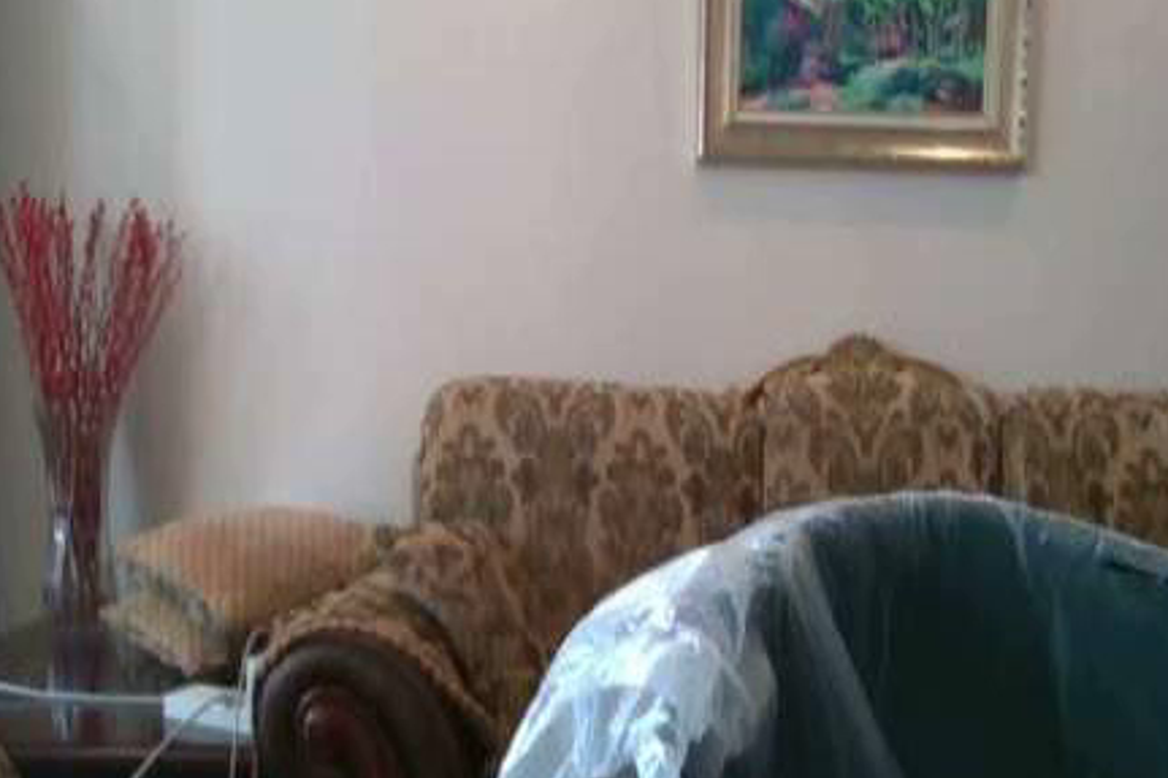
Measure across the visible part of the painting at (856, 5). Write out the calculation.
True size ≈ 79.5 cm
Edge pixels: (705, 1), (1030, 10)
Apparent size = √((1030 - 705)² + (10 - 1)²) = 325 px
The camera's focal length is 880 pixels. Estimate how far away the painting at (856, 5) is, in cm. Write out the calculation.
Distance = focal length × true size / apparent size = 880 × 79.5 / 325 = 215.3 cm
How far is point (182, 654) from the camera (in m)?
1.700
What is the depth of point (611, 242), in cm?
219.3
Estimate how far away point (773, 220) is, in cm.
219.2
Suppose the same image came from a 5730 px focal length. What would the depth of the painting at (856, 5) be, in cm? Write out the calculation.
Distance = focal length × true size / apparent size = 5730 × 79.5 / 325 = 1401.6 cm
